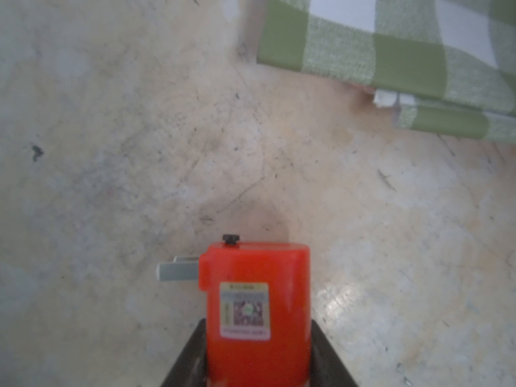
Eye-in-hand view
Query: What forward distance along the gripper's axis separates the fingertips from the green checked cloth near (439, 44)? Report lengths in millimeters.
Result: 55 mm
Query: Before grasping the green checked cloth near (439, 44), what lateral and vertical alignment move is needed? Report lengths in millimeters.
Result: Right 83 mm and up 100 mm
